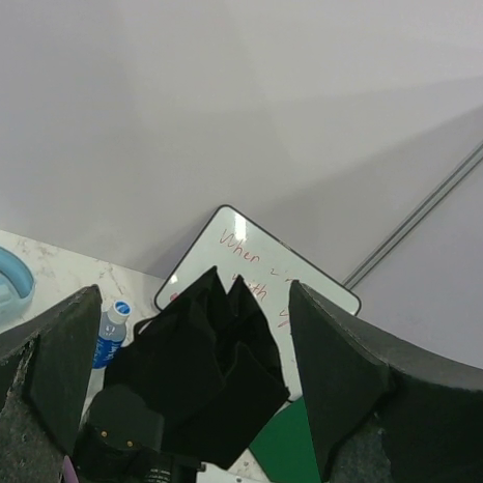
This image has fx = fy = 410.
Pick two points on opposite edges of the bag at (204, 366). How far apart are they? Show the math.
Physical size ≈ 22.0 cm
Edges: (158, 315), (260, 428)
Size in pixels = √((260 − 158)² + (428 − 315)²) = 152 px
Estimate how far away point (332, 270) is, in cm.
118.8
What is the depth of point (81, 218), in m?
0.919
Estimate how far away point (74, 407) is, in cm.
11.7
